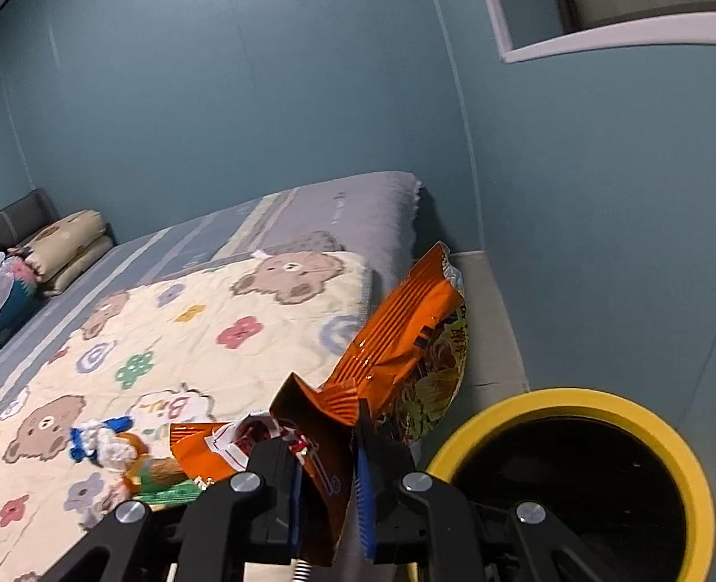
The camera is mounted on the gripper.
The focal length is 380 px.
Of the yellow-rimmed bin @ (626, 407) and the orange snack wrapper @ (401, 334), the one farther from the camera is the yellow-rimmed bin.
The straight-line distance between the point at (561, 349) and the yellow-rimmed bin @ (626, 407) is forty-one centimetres.
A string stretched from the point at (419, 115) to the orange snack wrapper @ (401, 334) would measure one hundred fifty-eight centimetres.
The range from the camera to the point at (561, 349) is sixty-six centimetres.
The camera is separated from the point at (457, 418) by ninety-nine centimetres.
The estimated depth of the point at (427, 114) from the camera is one hundred forty-nine centimetres.
